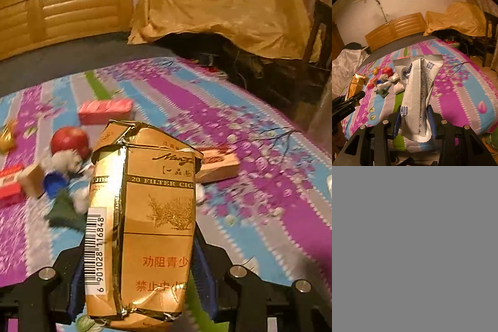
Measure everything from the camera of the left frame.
### nearer the camera? the blue cap at pixel 54,185 or the pink box at pixel 106,111
Reply in plain English.
When the blue cap at pixel 54,185 and the pink box at pixel 106,111 are compared by distance to the camera, the closer is the blue cap.

### What's the distance to the red box at pixel 8,186 from the camera position? (in centimetres) Reply in plain English.
The depth of the red box at pixel 8,186 is 34.2 cm.

### So how far away from us is the tan box at pixel 217,164 in this picture? (in centimetres) Reply in plain English.
The estimated depth of the tan box at pixel 217,164 from the camera is 35.0 cm.

### Give the depth of the bed at pixel 270,227 relative to the camera. (in centimetres) Reply in plain English.
The range from the camera to the bed at pixel 270,227 is 28.4 cm.

